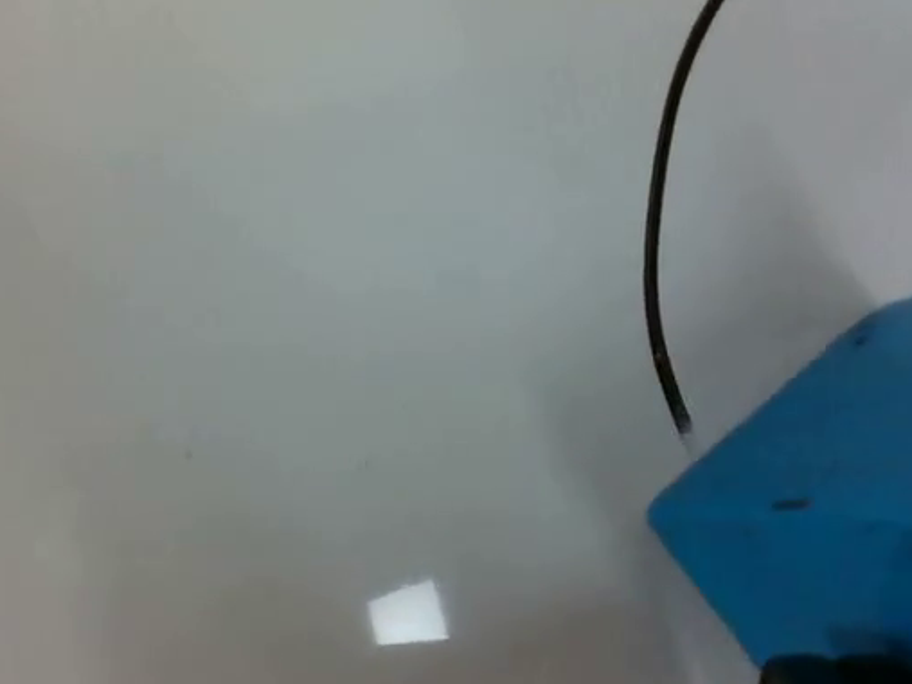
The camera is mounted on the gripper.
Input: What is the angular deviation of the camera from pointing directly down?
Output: 21 degrees
